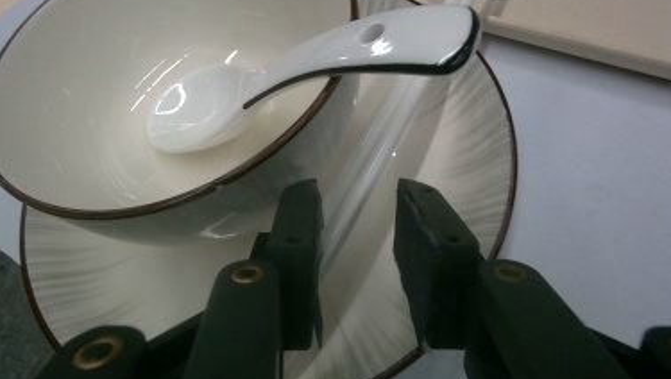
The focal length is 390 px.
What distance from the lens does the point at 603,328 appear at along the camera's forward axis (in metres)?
0.13

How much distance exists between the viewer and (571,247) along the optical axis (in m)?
0.14

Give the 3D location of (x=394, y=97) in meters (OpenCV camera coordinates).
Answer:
(0.023, -0.037, 0.155)

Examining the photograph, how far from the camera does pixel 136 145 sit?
15.0 centimetres

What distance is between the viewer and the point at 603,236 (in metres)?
0.14

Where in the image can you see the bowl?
(56, 81)

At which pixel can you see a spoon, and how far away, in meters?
(299, 72), 0.096 meters

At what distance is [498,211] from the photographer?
0.397 ft

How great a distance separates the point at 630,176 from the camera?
152 millimetres

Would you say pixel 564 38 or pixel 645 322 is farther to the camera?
pixel 564 38

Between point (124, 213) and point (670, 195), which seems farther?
point (670, 195)

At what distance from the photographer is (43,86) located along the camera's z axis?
12.7 centimetres

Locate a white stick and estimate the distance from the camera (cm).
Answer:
(389, 138), 13.8 cm

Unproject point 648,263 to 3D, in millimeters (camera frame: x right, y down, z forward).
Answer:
(108, 26, 137)

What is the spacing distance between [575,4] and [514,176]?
12.7 centimetres

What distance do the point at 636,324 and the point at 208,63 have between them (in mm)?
180

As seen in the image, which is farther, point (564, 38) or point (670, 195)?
point (564, 38)

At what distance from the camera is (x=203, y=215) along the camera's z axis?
0.308 feet

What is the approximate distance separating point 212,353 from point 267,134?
116mm

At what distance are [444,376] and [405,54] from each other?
0.10 meters
